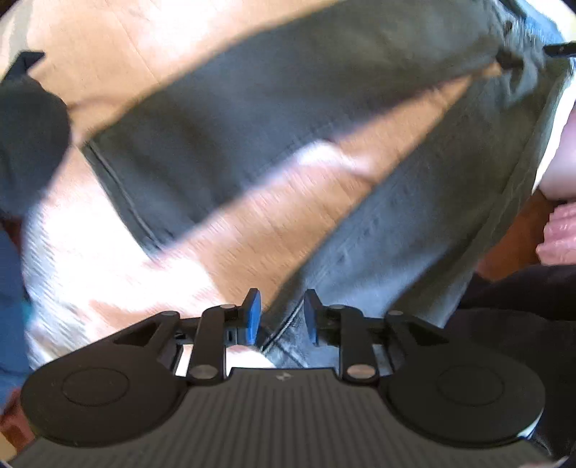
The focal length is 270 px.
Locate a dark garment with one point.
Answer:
(32, 144)

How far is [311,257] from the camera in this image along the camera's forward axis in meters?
0.22

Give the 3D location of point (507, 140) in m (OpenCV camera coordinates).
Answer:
(0.291, -0.125, 0.248)

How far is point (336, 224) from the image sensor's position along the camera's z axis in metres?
0.23

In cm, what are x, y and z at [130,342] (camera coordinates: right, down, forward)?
(-5.1, 3.5, 7.4)

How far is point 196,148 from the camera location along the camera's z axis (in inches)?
9.24

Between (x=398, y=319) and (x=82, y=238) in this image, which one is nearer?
(x=398, y=319)

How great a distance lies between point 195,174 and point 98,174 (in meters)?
0.11

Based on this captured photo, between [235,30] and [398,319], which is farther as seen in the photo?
[235,30]

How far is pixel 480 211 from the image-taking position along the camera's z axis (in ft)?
0.76

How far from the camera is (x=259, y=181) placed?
23.4 centimetres

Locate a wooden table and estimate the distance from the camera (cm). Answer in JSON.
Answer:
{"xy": [119, 54], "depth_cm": 25.8}

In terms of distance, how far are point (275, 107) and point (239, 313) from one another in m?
0.21

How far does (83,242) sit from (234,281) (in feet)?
0.55

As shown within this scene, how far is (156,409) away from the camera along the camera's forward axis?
4.6 centimetres

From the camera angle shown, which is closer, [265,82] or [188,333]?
[188,333]

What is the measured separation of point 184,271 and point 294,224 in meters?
0.10

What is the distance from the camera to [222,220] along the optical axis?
9.02 inches

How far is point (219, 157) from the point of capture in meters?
0.23
